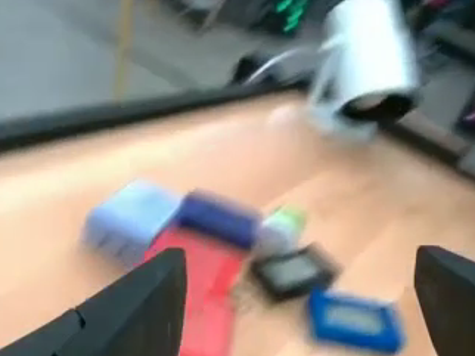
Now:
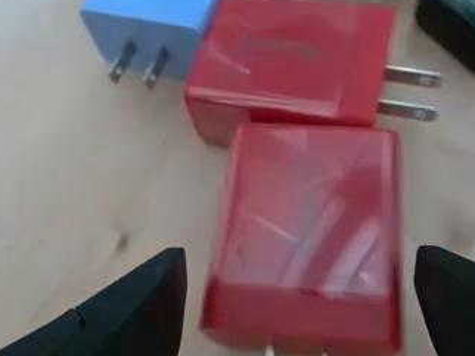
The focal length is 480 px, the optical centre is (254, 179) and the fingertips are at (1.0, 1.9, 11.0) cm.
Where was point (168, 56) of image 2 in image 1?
[128, 247]
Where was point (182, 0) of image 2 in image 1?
[143, 226]
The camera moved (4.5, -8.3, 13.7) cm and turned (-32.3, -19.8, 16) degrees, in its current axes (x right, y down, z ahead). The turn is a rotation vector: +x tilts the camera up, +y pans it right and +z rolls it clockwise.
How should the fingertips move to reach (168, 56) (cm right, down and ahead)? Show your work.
In image 1: (128, 247)
Lens distortion: small
With the camera's turn undone = (128, 247) rotated by (32.3, 19.8, -16) degrees = (281, -24)
Shift in x = 281 - 168 = 113 px
Pixels from centre = 281 - 254 = 27 px
Depth = (focal length * move right - pixels from centre * move ahead) / shift = (480 * 4.5 - 27 * 13.7) / 113 = (2160 - 369.9) / 113 = 1790.1 / 113 = 15.8 cm
Right of the camera = (x - centre x) * depth / focal length = (168 - 254) * 15.8 / 480 = -2.8 cm
Down from the camera = (y - centre y) * depth / focal length = (56 - 179) * 15.8 / 480 = -4.0 cm
From the fingertips = (right, down, depth) - fingertips = (-2.8, -4.0, 15.8) - (1.0, 1.9, 11.0) = (-3.8, -5.9, 4.8) cm
Between the fingers? no
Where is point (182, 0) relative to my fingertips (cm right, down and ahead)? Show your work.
In image 1: (143, 226)
Lens distortion: small
With the camera's turn undone = (143, 226) rotated by (32.3, 19.8, -16) degrees = (288, -52)
Shift in x = 288 - 182 = 106 px
Pixels from centre = 288 - 254 = 34 px
Depth = (focal length * move right - pixels from centre * move ahead) / shift = (480 * 4.5 - 34 * 13.7) / 106 = (2160 - 465.8) / 106 = 1694.2 / 106 = 16.0 cm
Right of the camera = (x - centre x) * depth / focal length = (182 - 254) * 16.0 / 480 = -2.4 cm
Down from the camera = (y - centre y) * depth / focal length = (0 - 179) * 16.0 / 480 = -6.0 cm
From the fingertips = (right, down, depth) - fingertips = (-2.4, -6.0, 16.0) - (1.0, 1.9, 11.0) = (-3.4, -7.9, 5.0) cm
Between the fingers? no
